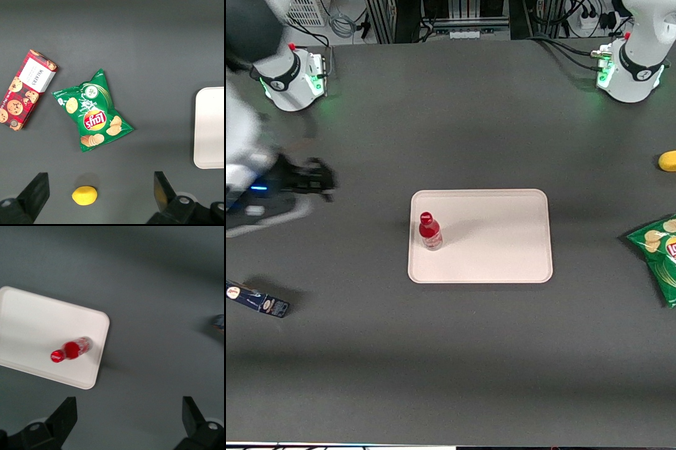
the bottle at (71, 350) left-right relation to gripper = Left
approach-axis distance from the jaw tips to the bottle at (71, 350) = 297 millimetres
